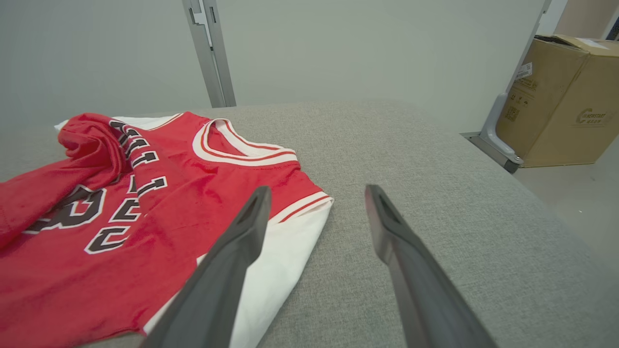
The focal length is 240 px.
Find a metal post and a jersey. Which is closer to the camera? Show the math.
Metal post: pixel (208, 53), depth ≈ 58.9 cm
Jersey: pixel (146, 203), depth ≈ 19.1 cm
Compare the depths: 19.1 < 58.9
Closer: jersey
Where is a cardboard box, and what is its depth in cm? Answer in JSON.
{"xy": [560, 102], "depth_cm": 75.2}
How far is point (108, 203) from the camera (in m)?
0.201
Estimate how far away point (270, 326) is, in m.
0.151
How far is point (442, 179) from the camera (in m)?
0.263
